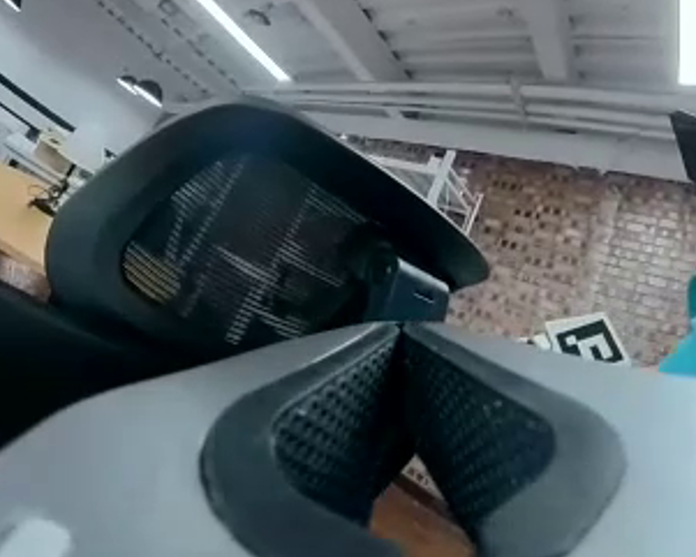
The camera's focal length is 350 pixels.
1. Which is farther out, the point at column 315, row 382 or the point at column 574, row 31?
the point at column 574, row 31
2. Work out how far the point at column 581, row 153 is from the camera's viewpoint.
241cm
3. So is the point at column 461, row 12 further from the camera than 450cm, would you say? Yes or no?
no
